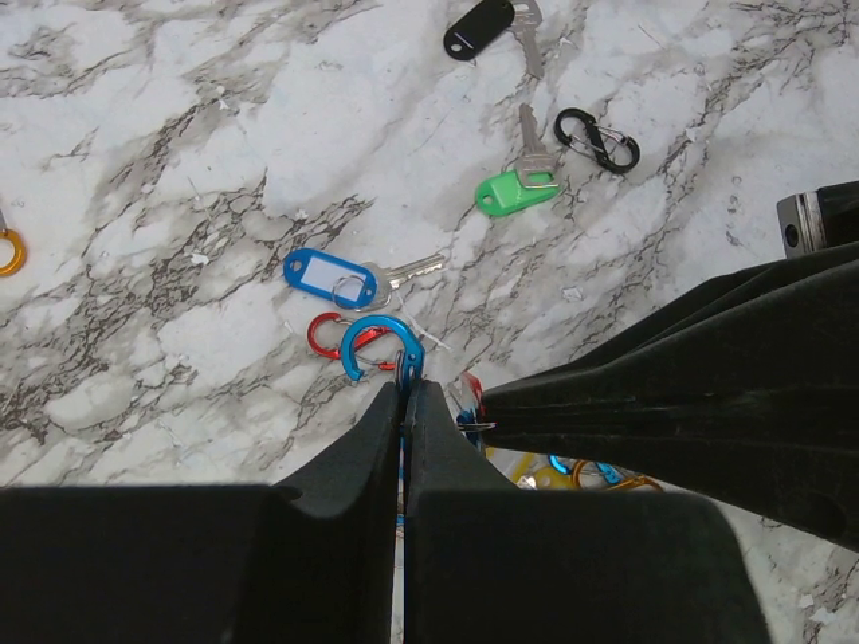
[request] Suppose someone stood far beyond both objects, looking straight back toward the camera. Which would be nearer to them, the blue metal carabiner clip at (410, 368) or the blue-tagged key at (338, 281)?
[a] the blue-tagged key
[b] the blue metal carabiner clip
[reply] [a] the blue-tagged key
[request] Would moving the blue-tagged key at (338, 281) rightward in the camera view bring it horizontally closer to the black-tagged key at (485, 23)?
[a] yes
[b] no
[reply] [a] yes
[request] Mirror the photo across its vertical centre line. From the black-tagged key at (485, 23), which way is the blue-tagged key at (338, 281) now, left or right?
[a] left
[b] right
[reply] [b] right
